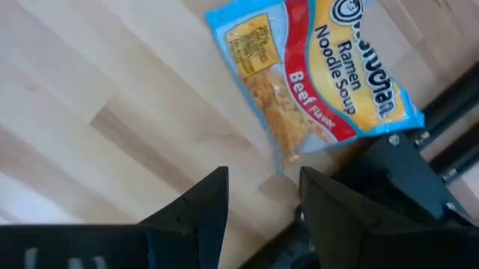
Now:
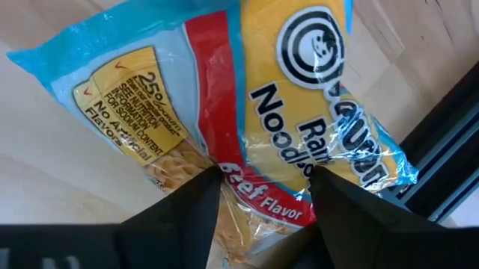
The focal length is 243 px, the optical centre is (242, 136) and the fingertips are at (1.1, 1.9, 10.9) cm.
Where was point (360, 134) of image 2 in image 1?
[377, 63]
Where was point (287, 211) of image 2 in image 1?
[325, 118]
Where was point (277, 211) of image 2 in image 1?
[319, 116]
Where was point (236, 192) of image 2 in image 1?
[296, 98]
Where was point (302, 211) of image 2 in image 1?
[336, 123]
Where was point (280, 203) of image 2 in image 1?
[321, 111]
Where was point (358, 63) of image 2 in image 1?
[387, 44]
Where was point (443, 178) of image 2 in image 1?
[450, 137]
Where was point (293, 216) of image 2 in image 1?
[328, 123]
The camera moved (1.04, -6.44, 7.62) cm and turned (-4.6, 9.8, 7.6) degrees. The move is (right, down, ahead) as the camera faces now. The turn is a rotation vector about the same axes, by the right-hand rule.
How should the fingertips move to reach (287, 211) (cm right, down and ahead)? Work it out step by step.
Same point in image 1: (325, 118)
Lens distortion: small
Without the rotation = (325, 118) rotated by (4.6, -9.8, -7.6) degrees = (277, 92)
Parallax in y = 92 - 211 = -119 px
Pixels from centre = 92 - 136 = -44 px
Depth = (focal length · move down - pixels from centre · move ahead) / parallax = (243 · (-6.44) - (-44) · 7.62) / (-119) = (-1564.92 - (-335.28)) / (-119) = -1229.64 / (-119) = 10.3 cm
Right of the camera = (x - centre x) · depth / focal length = (287 - 242) · 10.3 / 243 = 1.9 cm
Down from the camera = (y - centre y) · depth / focal length = (211 - 136) · 10.3 / 243 = 3.2 cm
From the fingertips = (right, down, depth) - fingertips = (1.9, 3.2, 10.3) - (1.1, 1.9, 10.9) = (0.8, 1.3, -0.6) cm
Between the fingers? maybe
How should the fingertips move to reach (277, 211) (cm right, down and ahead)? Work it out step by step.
Same point in image 1: (319, 116)
Lens distortion: small
Without the rotation = (319, 116) rotated by (4.6, -9.8, -7.6) degrees = (271, 90)
Parallax in y = 90 - 211 = -121 px
Pixels from centre = 90 - 136 = -46 px
Depth = (focal length · move down - pixels from centre · move ahead) / parallax = (243 · (-6.44) - (-46) · 7.62) / (-121) = (-1564.92 - (-350.52)) / (-121) = -1214.4 / (-121) = 10.0 cm
Right of the camera = (x - centre x) · depth / focal length = (277 - 242) · 10.0 / 243 = 1.4 cm
Down from the camera = (y - centre y) · depth / focal length = (211 - 136) · 10.0 / 243 = 3.1 cm
From the fingertips = (right, down, depth) - fingertips = (1.4, 3.1, 10.0) - (1.1, 1.9, 10.9) = (0.3, 1.2, -0.9) cm
Between the fingers? yes
